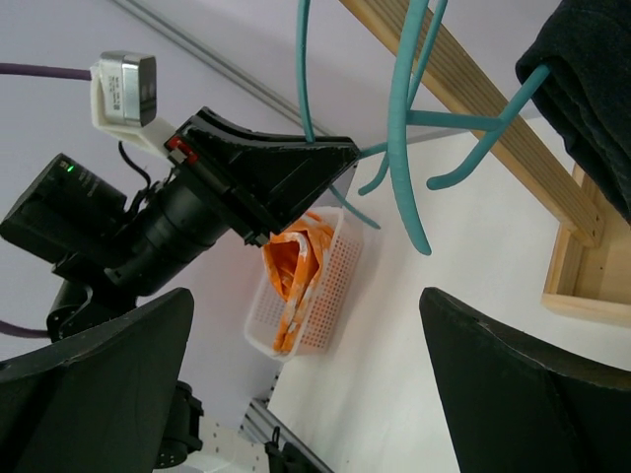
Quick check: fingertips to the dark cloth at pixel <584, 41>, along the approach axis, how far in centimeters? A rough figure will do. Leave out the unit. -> 10
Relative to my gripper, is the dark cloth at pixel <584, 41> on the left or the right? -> right
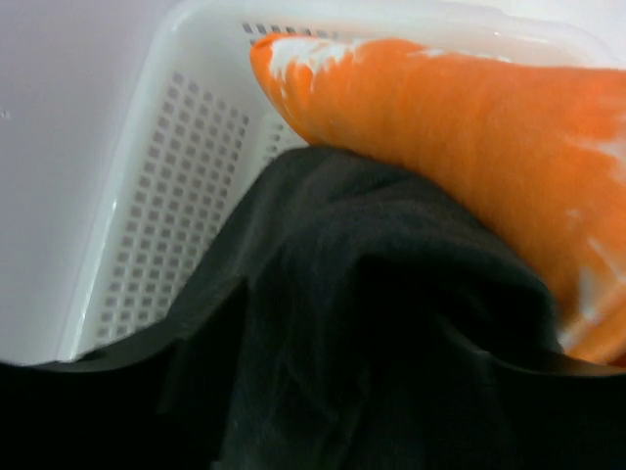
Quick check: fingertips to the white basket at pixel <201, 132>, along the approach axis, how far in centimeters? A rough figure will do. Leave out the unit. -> 16
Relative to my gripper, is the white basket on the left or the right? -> left
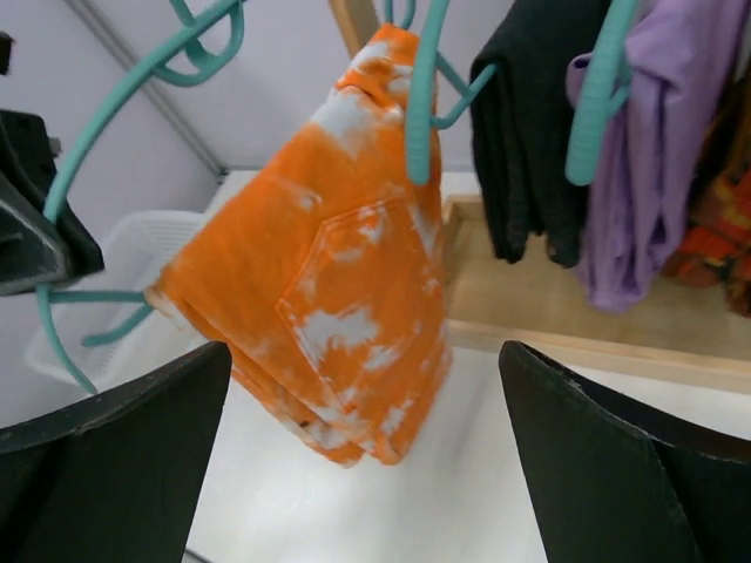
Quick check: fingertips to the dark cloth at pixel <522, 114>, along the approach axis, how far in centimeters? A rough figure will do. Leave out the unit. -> 22
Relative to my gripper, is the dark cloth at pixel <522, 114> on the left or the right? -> right
